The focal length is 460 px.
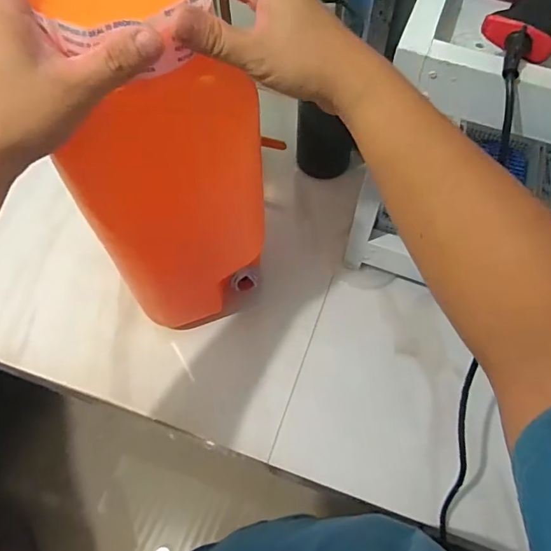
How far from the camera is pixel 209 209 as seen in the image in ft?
1.55

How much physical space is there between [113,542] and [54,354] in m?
1.89

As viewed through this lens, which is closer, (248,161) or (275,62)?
(275,62)

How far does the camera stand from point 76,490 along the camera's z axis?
1.33 metres

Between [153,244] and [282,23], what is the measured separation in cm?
27.0

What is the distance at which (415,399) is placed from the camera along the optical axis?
584mm

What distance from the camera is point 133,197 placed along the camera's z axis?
16.59 inches

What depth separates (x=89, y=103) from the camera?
273mm

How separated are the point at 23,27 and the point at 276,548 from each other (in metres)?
0.43

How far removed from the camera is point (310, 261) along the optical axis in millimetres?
666

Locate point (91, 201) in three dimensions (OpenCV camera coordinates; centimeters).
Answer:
(-15.7, -6.7, 40.5)

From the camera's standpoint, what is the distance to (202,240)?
503 mm

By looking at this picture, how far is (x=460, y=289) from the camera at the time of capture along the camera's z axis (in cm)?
27.6

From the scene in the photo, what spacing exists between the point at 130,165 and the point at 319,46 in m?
0.19

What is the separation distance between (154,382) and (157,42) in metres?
0.44

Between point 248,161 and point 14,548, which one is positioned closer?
point 248,161

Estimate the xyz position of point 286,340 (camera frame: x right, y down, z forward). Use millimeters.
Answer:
(19, 84, 623)

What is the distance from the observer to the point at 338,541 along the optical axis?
0.42m

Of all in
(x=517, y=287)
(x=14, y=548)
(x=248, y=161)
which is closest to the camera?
(x=517, y=287)

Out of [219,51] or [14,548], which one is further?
[14,548]

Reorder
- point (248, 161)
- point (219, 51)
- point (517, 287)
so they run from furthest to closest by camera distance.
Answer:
point (248, 161)
point (219, 51)
point (517, 287)

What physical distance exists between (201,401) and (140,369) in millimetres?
89

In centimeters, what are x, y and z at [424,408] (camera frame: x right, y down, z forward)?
(19.3, 16.5, 58.0)
